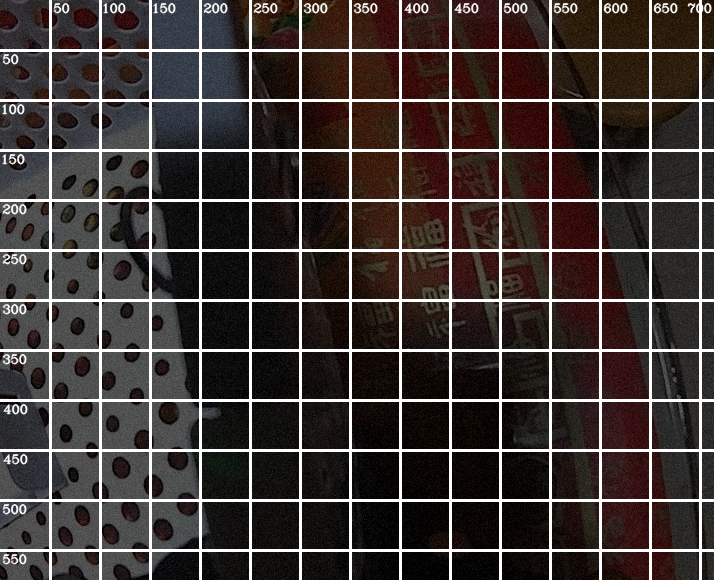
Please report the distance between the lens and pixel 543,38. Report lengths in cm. 18.9 cm.
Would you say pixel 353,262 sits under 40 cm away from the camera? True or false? True.
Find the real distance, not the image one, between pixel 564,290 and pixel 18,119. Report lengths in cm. 21.2 cm.
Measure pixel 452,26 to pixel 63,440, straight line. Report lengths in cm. 22.4 cm.
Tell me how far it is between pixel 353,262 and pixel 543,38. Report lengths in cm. 12.2 cm.
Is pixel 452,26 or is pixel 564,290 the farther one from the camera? Pixel 452,26.
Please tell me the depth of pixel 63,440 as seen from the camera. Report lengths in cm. 17.1 cm.
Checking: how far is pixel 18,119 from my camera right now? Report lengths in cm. 16.9 cm.
